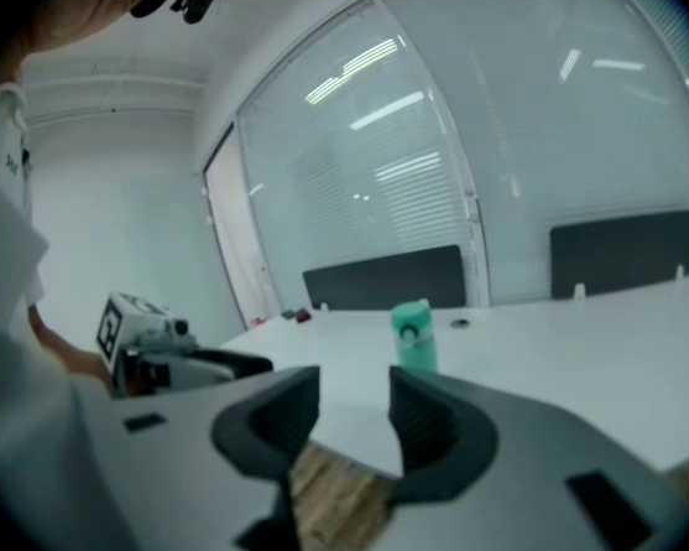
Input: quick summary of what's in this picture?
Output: A gripper's view over a white table with a cylindrical item on it, low divider panels and glass walls behind, and a person on the left holding another device.
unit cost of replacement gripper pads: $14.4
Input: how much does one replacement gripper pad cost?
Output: $14.4
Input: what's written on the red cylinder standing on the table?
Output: The cylinder on the table is teal green, not red.
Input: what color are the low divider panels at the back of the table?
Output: dark grey or black
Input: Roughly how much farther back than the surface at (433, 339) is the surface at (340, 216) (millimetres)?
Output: Roughly 611 millimetres.
